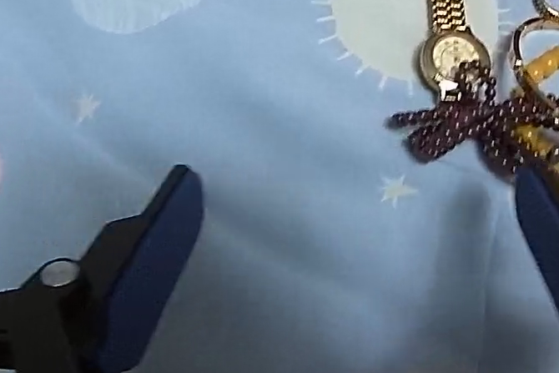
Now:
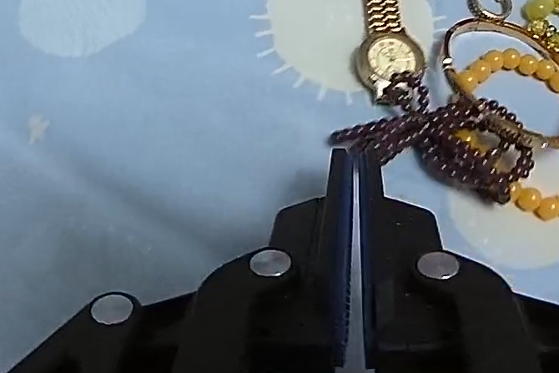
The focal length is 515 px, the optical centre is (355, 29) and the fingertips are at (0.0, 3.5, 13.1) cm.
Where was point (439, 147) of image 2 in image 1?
[501, 141]
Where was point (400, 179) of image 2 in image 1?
[459, 172]
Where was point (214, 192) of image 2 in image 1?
[266, 179]
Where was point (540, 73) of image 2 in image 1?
out of view
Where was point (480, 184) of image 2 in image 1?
[540, 183]
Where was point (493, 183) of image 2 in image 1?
[552, 183]
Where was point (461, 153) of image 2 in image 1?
[522, 150]
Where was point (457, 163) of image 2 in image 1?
[518, 160]
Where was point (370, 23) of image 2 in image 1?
[435, 20]
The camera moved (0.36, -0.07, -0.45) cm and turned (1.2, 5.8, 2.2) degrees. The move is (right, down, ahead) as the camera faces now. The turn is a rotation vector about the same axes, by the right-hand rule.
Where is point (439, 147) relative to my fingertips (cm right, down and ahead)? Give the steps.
In image 1: (501, 141)
Lens distortion: too large to triangulate
Depth: about 15.1 cm
Right of the camera = (x - centre x) * depth / focal length = (439 - 355) * 15.1 / 515 = 2.5 cm
Down from the camera = (y - centre y) * depth / focal length = (147 - 29) * 15.1 / 515 = 3.5 cm
Offset = (right, down, depth) - fingertips = (2.5, 3.5, 15.1) - (0.0, 3.5, 13.1) = (2.5, 0.0, 2.0) cm
Between the fingers? no
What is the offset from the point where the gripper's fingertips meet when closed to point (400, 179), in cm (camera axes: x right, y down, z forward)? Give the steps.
In image 1: (459, 172)
Lens distortion: too large to triangulate
Depth: about 14.9 cm
Right of the camera: about 1.3 cm
Down from the camera: about 4.5 cm
Offset = (right, down, depth) - fingertips = (1.3, 4.5, 14.9) - (0.0, 3.5, 13.1) = (1.3, 1.0, 1.8) cm
Between the fingers? maybe
